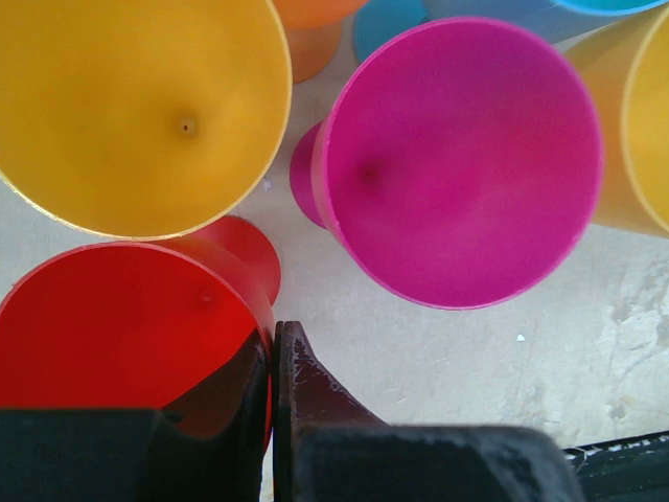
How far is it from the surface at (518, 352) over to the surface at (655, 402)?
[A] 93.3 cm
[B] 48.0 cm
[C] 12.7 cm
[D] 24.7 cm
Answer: [C]
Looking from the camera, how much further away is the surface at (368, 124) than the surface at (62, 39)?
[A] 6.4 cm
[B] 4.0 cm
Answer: [A]
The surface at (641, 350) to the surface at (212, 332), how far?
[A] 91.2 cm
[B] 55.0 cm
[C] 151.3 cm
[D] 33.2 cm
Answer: [D]
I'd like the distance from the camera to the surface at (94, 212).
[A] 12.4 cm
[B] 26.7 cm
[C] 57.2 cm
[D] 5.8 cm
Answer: [A]
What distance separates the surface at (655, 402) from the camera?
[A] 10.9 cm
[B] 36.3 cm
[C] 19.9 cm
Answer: [B]
